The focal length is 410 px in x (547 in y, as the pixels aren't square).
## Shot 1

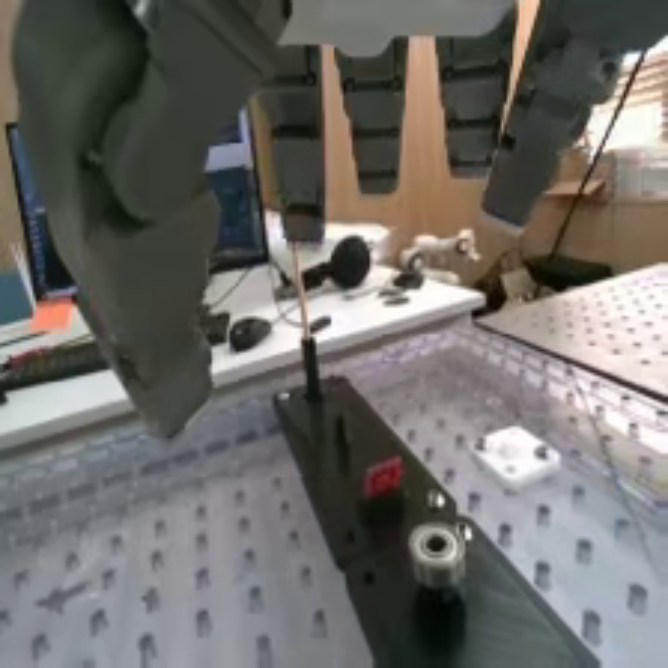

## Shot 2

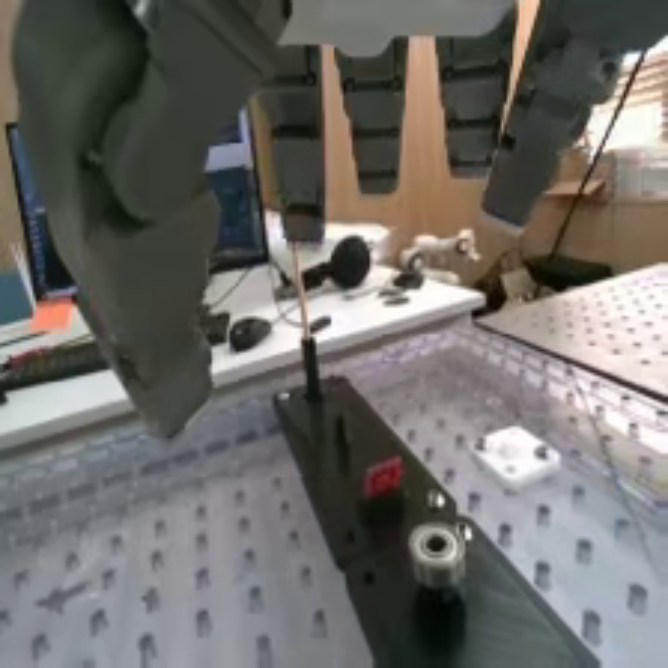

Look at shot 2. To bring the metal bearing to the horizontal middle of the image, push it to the left.
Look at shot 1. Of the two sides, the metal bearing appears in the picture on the right.
